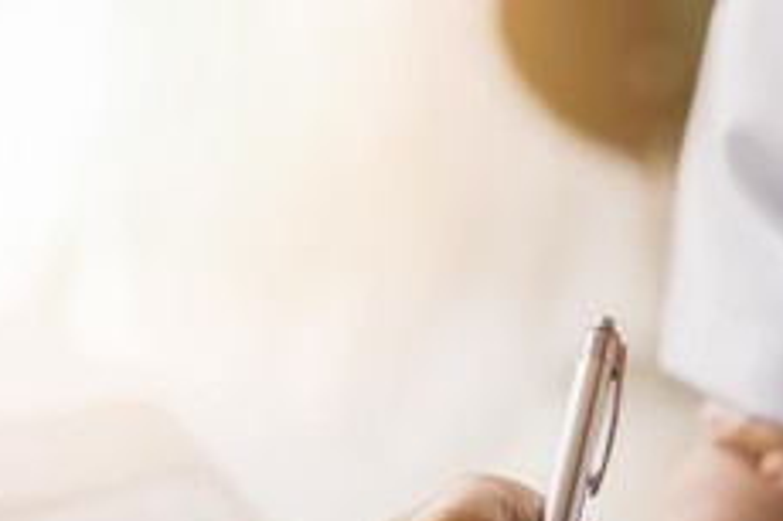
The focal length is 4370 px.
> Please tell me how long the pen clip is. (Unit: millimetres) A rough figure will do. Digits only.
44
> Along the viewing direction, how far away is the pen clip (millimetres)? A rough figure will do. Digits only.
1118
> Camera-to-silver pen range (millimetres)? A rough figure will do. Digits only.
1099
